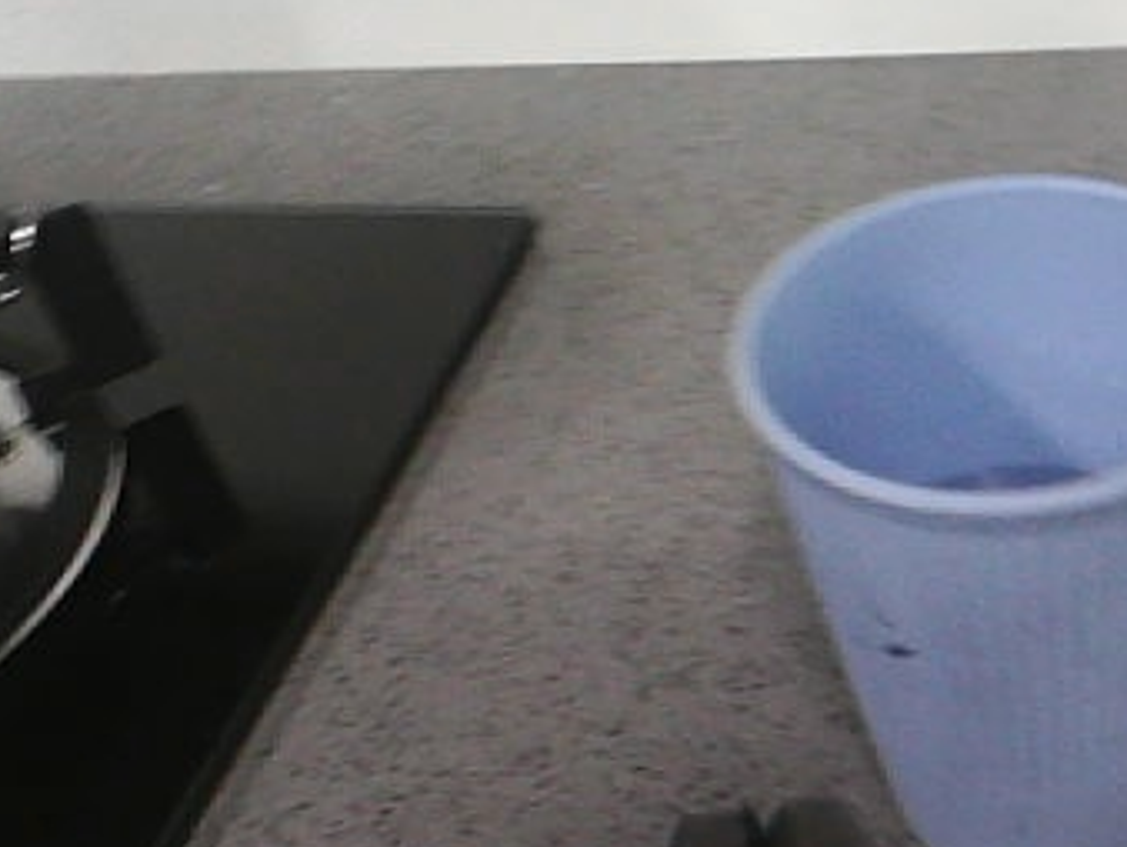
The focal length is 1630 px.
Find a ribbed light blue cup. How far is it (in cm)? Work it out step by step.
Location: (1011, 385)
Opposite edges: (904, 805), (1053, 179)
Apparent span = sqrt((1053 - 904)^2 + (805 - 179)^2) = 643 px
Actual span ≈ 11.3 cm
Depth = focal length * actual span / apparent span = 1630 * 11.3 / 643 = 28.6 cm
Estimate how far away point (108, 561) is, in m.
0.396
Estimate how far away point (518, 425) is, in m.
0.424
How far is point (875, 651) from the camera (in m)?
0.256
